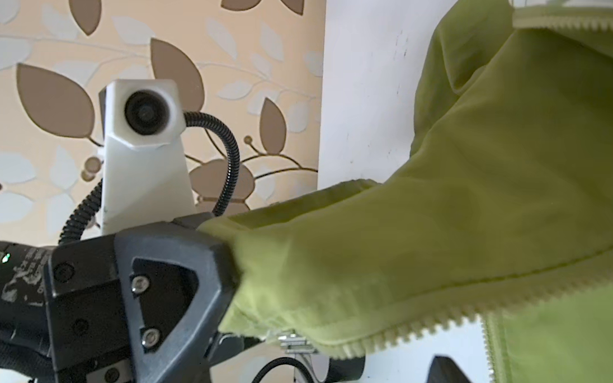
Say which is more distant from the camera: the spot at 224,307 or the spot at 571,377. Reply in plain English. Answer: The spot at 571,377 is deeper.
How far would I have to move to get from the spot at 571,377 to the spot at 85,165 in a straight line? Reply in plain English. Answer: They're about 28.9 in apart.
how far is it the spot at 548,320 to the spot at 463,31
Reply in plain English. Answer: Around 8.3 in, point to point.
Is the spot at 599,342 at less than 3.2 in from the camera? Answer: No
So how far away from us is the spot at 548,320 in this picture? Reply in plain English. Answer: Roughly 8.6 in.
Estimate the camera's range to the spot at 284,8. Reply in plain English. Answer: Maybe 31.1 in.
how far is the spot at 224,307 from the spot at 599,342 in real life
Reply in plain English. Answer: 7.5 in
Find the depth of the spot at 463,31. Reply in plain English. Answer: Close to 11.8 in.
